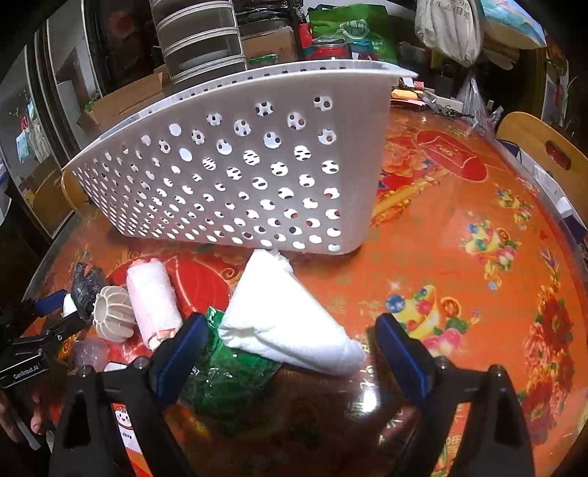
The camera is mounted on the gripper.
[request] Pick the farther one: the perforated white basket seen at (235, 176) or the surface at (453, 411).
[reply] the perforated white basket seen at (235, 176)
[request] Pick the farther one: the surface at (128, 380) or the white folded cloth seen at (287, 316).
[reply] the white folded cloth seen at (287, 316)
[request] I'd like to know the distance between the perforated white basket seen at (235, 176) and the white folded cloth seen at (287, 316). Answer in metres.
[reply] ~0.08 metres
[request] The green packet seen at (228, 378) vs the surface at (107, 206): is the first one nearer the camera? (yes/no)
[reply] yes
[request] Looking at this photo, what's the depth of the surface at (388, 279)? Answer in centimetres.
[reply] ~16 centimetres
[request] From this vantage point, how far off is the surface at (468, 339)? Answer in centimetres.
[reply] ~11 centimetres
